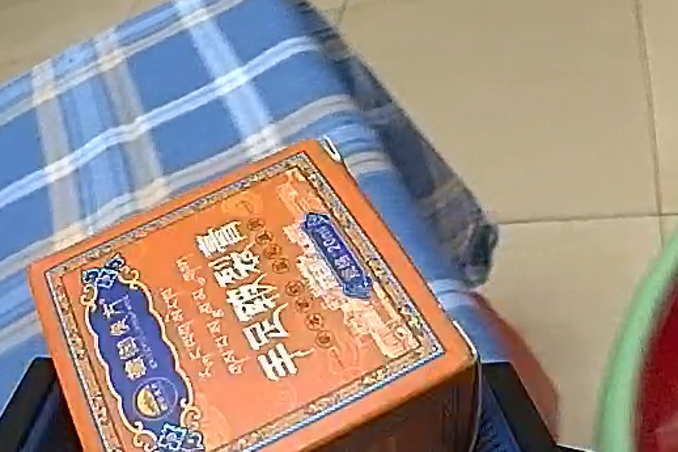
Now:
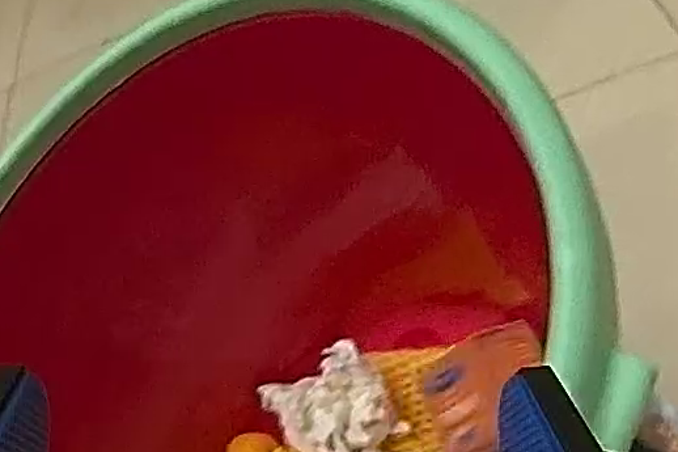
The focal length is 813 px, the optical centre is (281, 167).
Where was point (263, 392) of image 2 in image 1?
out of view
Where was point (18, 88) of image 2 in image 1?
[347, 13]
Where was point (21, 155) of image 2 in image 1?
out of view
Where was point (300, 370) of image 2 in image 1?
out of view
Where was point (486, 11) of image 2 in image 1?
out of view
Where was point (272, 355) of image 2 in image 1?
out of view
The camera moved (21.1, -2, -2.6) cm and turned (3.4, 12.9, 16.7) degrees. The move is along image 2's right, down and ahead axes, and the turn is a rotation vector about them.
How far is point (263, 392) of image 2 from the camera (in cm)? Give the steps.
Same point in image 1: out of view, so can't triangulate
Estimated depth ≈ 43.2 cm
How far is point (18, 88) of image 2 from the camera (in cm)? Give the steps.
Same point in image 1: (347, 13)
Lens distortion: too large to triangulate
Estimated depth ≈ 140.5 cm
